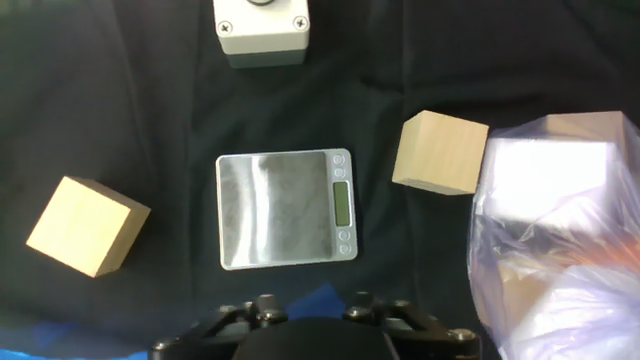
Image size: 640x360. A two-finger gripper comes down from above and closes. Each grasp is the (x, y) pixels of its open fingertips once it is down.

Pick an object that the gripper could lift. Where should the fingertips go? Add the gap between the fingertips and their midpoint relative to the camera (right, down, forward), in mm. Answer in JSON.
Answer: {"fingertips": [[91, 278], [99, 174]], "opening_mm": 89, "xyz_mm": [-194, 43, 386]}

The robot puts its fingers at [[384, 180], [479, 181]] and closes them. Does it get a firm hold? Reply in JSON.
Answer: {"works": true}

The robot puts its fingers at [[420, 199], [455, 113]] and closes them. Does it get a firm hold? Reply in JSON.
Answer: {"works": true}

